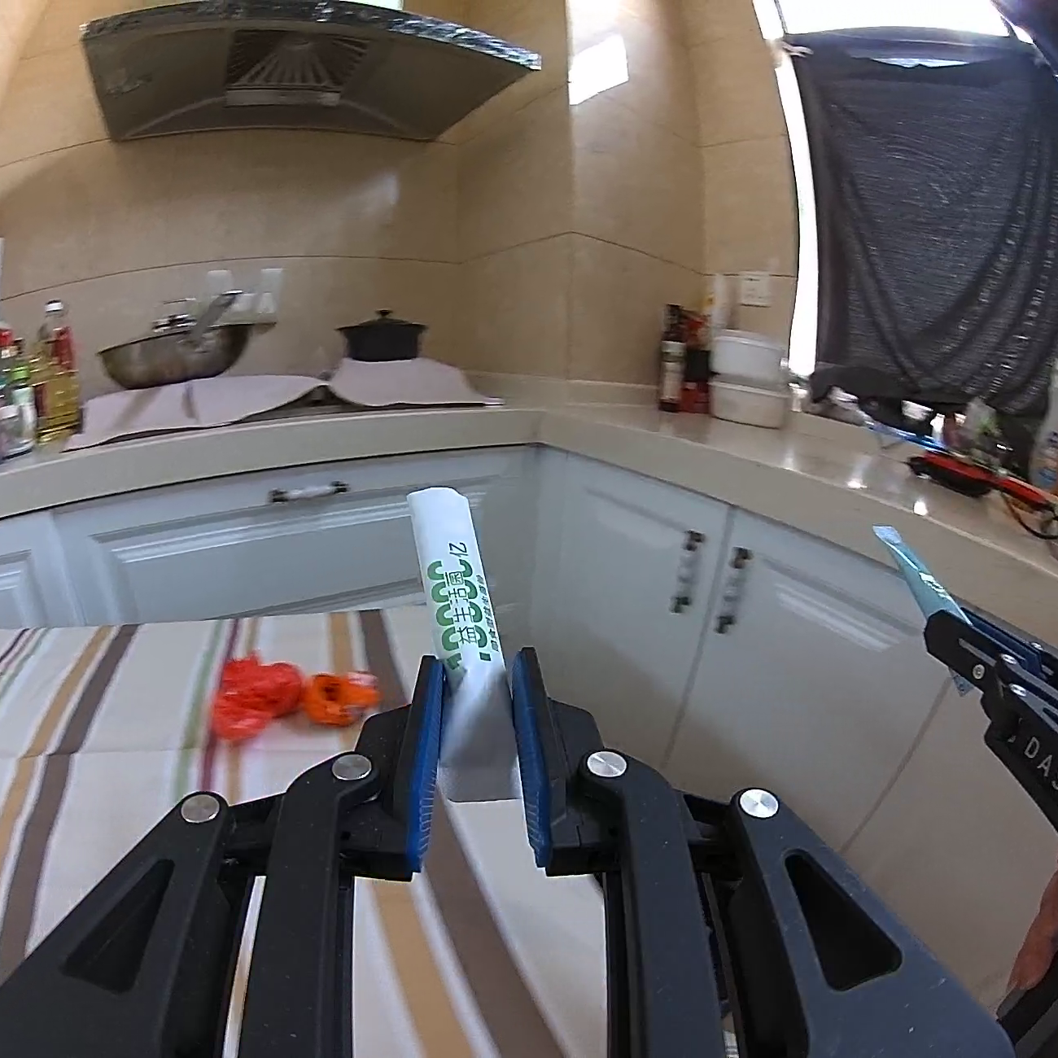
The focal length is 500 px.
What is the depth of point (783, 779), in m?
0.524
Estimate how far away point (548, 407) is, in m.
0.874
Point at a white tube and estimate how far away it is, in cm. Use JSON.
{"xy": [476, 758], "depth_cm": 11.0}
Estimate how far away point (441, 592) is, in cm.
13.1
